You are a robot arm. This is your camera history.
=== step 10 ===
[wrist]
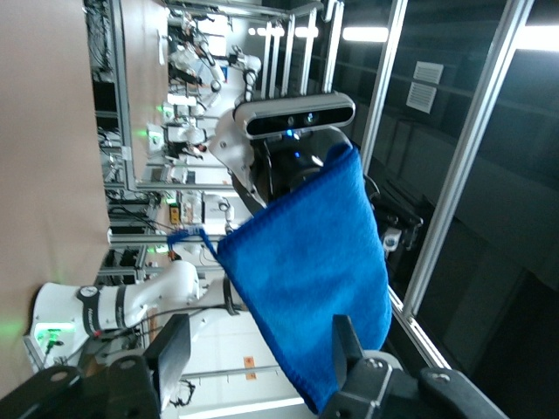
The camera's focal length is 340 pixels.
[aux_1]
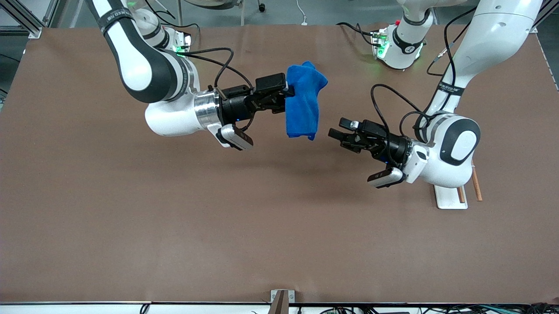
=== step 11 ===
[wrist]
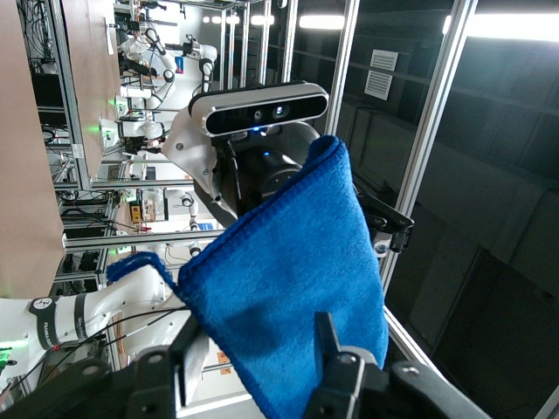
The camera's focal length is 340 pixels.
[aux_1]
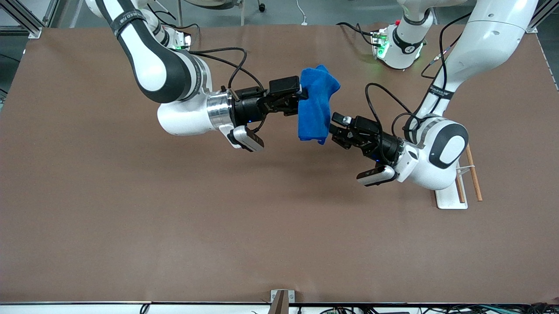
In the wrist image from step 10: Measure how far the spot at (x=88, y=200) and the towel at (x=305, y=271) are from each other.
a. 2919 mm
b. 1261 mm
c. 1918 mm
b
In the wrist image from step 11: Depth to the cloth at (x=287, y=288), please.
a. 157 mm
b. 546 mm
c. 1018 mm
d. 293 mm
a
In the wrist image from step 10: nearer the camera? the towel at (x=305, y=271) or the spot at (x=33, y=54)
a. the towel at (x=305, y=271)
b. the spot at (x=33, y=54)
a
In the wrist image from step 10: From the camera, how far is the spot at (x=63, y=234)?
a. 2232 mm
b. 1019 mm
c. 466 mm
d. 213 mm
b
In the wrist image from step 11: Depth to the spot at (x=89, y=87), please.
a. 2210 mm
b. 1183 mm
a
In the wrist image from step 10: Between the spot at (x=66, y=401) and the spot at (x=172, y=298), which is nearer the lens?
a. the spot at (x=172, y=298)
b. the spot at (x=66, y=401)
b
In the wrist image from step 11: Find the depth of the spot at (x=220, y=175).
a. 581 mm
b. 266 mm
b
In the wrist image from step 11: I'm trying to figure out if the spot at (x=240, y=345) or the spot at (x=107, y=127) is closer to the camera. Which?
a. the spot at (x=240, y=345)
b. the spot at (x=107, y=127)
a
